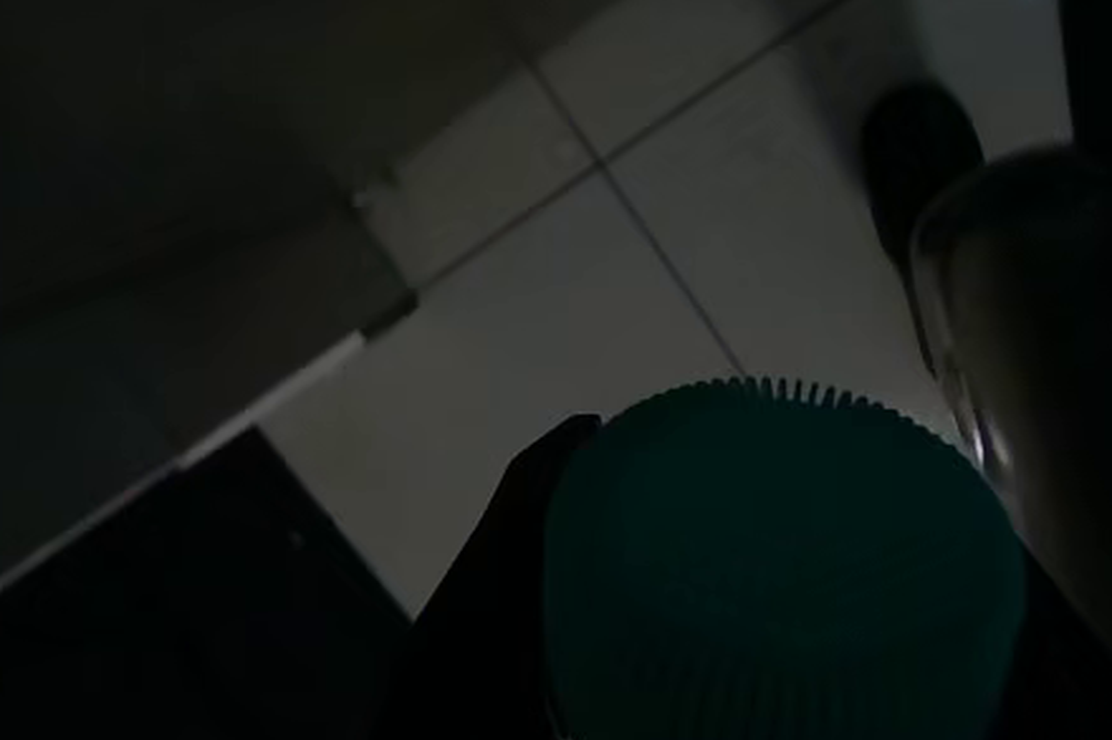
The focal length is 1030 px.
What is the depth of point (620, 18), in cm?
60.1
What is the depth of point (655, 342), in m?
0.655
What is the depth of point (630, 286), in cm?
64.7
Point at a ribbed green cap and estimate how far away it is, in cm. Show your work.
Pixel: (782, 569)
Edges: (546, 566), (1002, 680)
Span in the image = sqrt((1002 - 546)^2 + (680 - 566)^2) = 470 px
Real span: about 3.1 cm
Distance from the camera = focal length * real span / span in the image = 1030 * 3.1 / 470 = 6.8 cm
